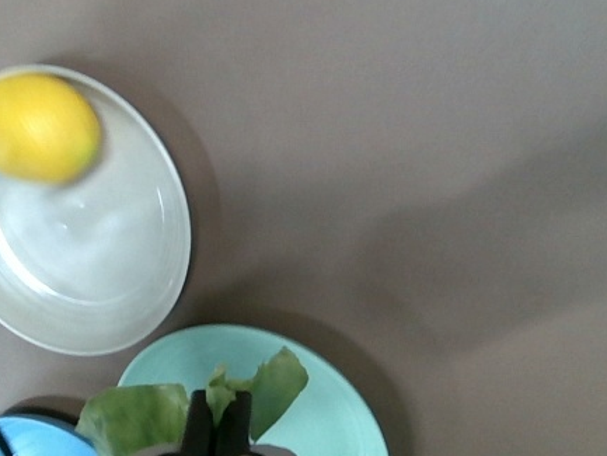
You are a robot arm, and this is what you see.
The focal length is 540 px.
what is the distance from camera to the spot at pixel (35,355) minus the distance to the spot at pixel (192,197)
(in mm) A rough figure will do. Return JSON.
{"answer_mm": 68}
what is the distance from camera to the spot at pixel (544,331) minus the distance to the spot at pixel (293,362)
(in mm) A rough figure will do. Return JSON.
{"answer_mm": 152}
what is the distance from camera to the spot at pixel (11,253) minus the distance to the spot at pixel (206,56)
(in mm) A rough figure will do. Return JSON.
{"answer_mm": 59}
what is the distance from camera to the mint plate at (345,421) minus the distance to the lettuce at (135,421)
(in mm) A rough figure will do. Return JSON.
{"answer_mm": 194}
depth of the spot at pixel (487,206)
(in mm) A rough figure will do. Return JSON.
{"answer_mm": 306}
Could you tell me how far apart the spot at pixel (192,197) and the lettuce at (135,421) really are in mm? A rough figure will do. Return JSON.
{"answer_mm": 198}
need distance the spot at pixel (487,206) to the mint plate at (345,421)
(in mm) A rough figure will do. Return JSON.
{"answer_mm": 159}
